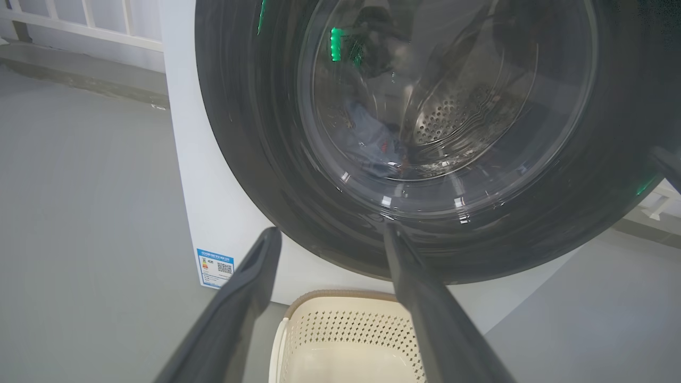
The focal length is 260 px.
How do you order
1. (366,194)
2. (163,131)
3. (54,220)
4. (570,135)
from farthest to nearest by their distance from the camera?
1. (163,131)
2. (54,220)
3. (366,194)
4. (570,135)

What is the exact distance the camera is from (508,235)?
305mm

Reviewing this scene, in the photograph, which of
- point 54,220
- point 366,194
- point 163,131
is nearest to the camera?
point 366,194

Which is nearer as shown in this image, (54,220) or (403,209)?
(403,209)

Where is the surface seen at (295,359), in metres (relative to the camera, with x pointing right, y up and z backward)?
(-0.079, -0.301, -0.444)

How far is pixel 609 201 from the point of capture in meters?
0.254

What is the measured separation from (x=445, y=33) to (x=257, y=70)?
19.2 centimetres

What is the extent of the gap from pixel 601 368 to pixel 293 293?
70.0 centimetres

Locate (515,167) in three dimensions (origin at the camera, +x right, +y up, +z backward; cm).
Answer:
(20.5, 2.2, -30.2)

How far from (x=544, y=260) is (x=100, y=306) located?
2.295 feet

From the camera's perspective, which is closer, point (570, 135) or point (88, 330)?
point (570, 135)

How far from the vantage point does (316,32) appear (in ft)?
0.843

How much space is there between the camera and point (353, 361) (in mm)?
469

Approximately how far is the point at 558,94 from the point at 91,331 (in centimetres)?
73.1

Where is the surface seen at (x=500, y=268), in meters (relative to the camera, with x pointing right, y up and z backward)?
(0.197, -0.102, -0.317)

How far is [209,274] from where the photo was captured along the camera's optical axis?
0.481m

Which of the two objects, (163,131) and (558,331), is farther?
(163,131)

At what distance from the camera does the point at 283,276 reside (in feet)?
1.491

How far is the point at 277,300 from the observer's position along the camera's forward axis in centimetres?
50.2

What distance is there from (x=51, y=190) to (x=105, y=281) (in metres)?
0.345

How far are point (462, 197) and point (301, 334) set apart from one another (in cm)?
35.0

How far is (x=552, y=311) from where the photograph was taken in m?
0.648

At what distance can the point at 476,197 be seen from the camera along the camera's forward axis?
0.331 metres
